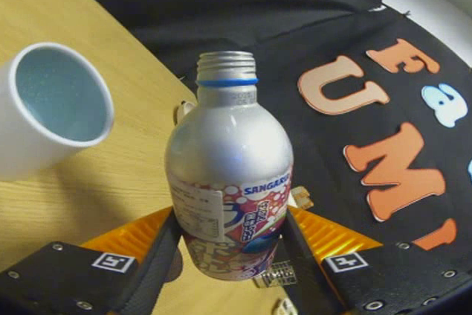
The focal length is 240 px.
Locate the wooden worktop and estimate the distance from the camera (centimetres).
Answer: (40, 205), 12.5 centimetres
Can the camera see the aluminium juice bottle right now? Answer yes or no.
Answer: yes
